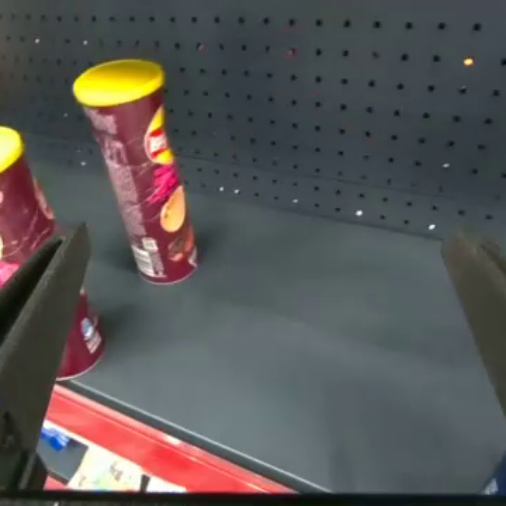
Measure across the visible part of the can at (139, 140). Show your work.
Actual span: about 20.9 cm
Opposite edges: (111, 62), (188, 274)
Span in the image = sqrt((188 - 111)^2 + (274 - 62)^2) = 226 px
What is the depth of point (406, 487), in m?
0.297
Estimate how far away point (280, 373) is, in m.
0.373
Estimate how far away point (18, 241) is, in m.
0.291
